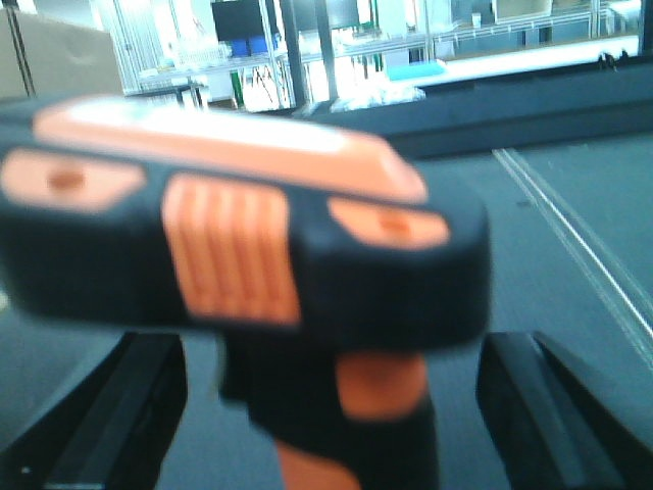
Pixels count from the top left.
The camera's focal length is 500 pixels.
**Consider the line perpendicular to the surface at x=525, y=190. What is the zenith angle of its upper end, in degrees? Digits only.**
0

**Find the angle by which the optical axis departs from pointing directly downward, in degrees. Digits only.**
67

